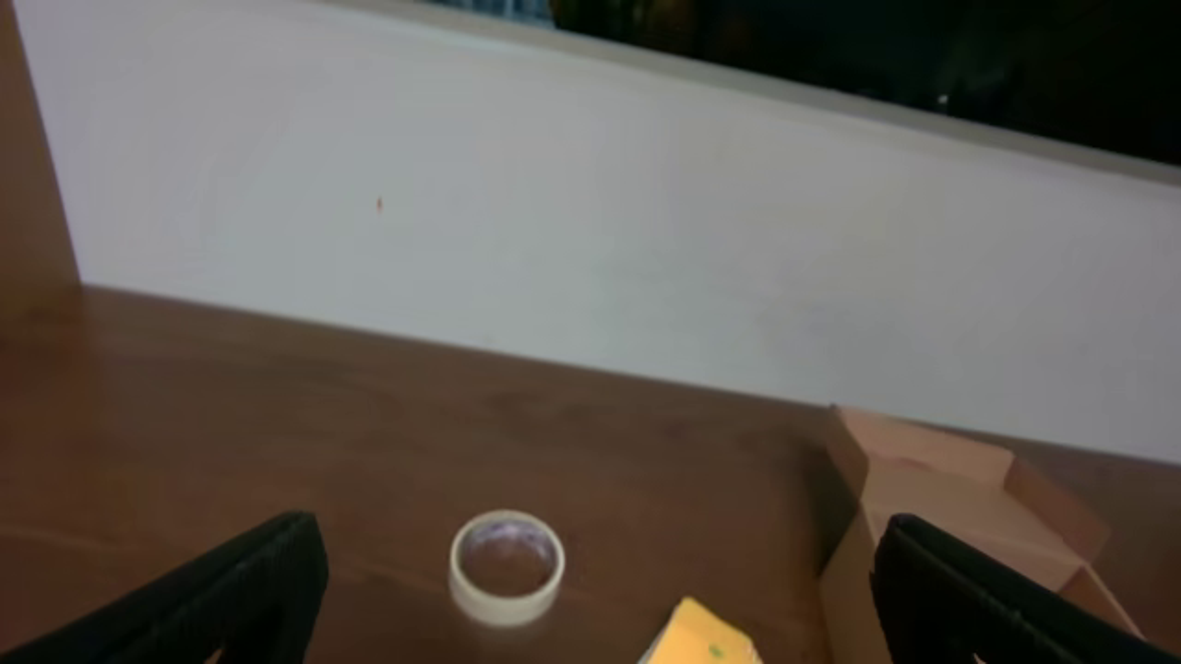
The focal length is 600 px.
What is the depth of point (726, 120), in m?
0.63
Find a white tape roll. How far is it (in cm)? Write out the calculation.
Location: (506, 524)
Edges: (506, 509), (506, 626)
Apparent size = 626 − 509 = 117 px
Actual size ≈ 9.5 cm
Depth = focal length × actual size / apparent size = 600 × 9.5 / 117 = 48.7 cm
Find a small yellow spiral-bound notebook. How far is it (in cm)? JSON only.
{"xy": [694, 626], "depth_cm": 46.1}
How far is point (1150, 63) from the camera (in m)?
0.65
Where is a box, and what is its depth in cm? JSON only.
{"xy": [919, 471], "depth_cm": 59.9}
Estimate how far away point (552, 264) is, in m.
0.71
